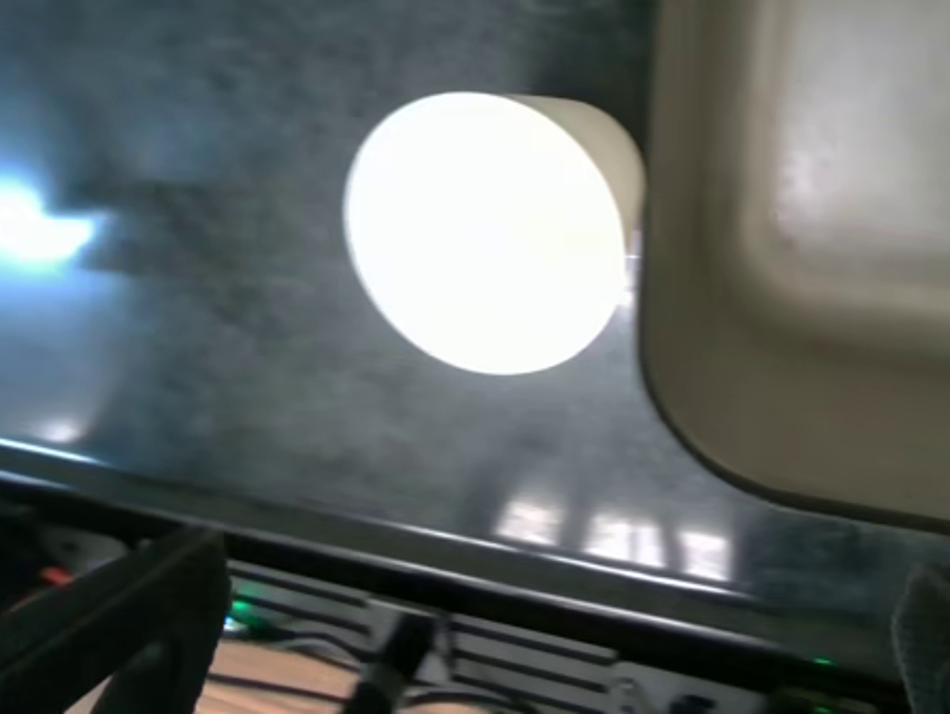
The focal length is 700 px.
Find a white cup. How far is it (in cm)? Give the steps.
Location: (490, 229)
Opposite edges: (482, 371), (500, 97)
Apparent size = √((500 − 482)² + (371 − 97)²) = 275 px
Real size ≈ 7.2 cm
Distance = focal length × real size / apparent size = 700 × 7.2 / 275 = 18.3 cm
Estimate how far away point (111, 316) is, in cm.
34.7
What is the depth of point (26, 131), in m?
0.311
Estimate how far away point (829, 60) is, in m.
0.387
